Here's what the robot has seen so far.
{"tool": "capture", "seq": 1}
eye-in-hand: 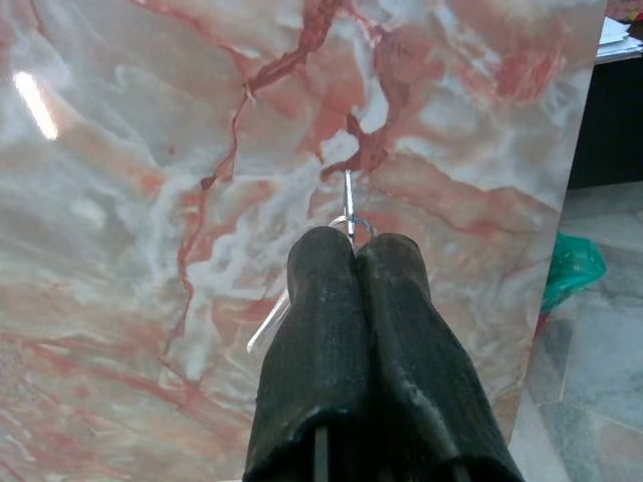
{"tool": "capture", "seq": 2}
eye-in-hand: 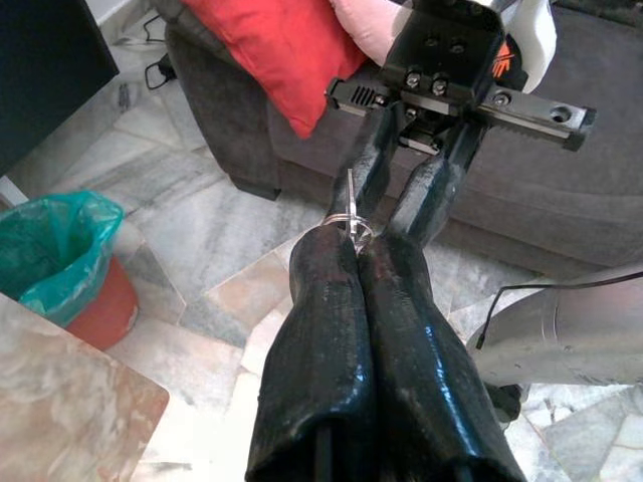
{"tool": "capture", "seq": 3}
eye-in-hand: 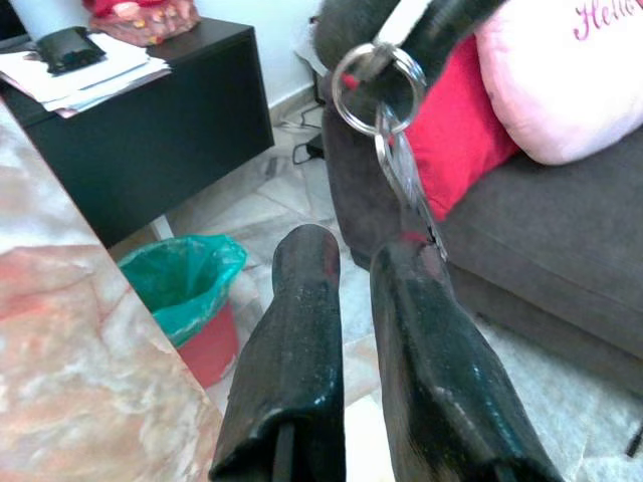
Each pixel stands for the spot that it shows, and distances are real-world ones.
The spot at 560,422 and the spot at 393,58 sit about 95.2cm from each other.
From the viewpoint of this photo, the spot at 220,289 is 76.0cm away.
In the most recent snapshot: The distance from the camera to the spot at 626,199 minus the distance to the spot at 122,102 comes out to -15.9cm.
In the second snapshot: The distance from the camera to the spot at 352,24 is 62.5cm.
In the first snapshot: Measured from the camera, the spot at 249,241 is 34.3cm away.
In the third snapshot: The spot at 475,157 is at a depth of 65.0cm.
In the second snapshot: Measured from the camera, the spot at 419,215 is 14.1cm away.
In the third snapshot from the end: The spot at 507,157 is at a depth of 30.1cm.
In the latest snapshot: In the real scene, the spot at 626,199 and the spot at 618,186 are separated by 2.7cm, point to point.
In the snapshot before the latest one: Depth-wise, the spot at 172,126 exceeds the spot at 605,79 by 57.8cm.
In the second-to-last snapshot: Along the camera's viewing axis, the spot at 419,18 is 15.0cm out.
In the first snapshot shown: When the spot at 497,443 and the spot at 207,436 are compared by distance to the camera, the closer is the spot at 497,443.
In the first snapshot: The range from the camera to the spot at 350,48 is 25.3cm.
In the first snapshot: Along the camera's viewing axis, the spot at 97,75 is 26.0cm out.
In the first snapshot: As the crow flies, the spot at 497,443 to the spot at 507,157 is 28.6cm.
